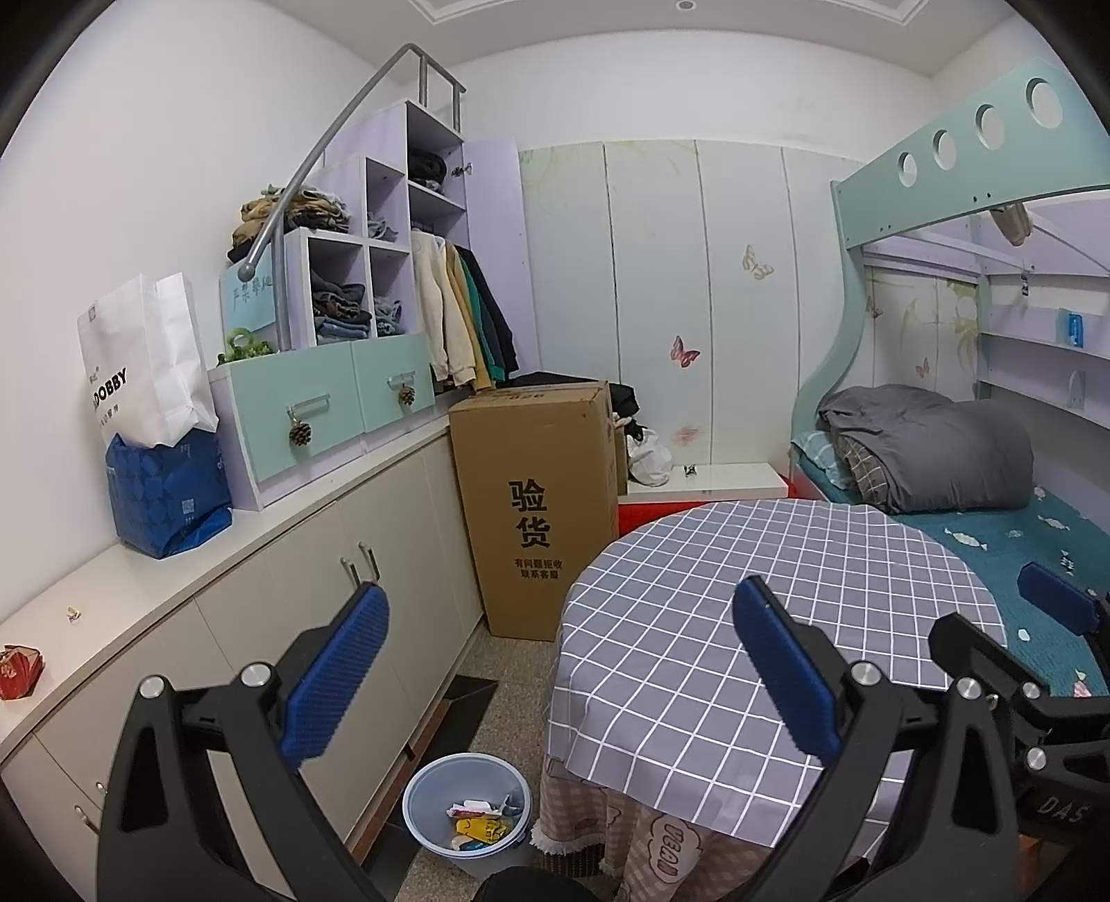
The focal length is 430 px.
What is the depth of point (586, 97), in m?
1.401
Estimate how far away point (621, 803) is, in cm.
31.9
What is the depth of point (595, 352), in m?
1.776
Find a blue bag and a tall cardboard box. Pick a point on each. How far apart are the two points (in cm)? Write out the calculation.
Blue bag: at (194, 499), depth ≈ 56.6 cm
Tall cardboard box: at (533, 452), depth ≈ 119.6 cm
Difference in the image plane ≈ 60.3 cm
Depth difference = 119.6 - 56.6 = 63.0 cm
Distance = √(difference in the image plane² + depth difference²) = √(60.3² + 63.0²) = 87.2 cm
